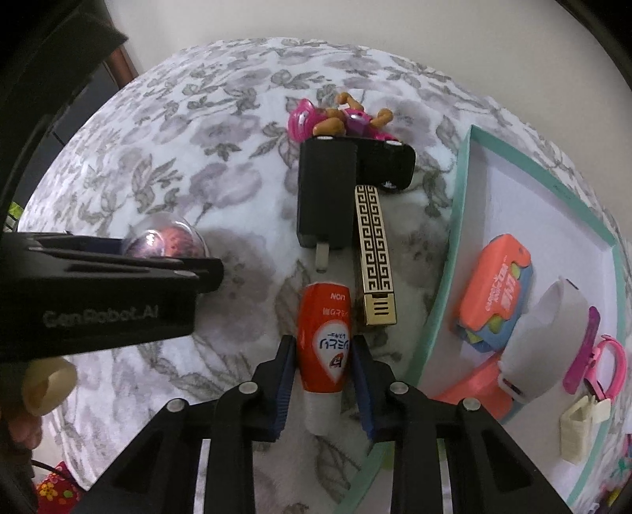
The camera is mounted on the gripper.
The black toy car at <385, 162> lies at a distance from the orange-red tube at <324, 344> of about 4.4 inches.
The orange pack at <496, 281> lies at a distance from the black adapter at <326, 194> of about 3.9 inches.
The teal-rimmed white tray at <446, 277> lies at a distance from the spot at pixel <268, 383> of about 3.7 inches.
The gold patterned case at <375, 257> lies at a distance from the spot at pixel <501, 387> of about 3.5 inches.
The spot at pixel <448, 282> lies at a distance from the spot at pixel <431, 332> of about 1.0 inches.
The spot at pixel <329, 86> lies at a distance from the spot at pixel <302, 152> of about 6.7 inches.
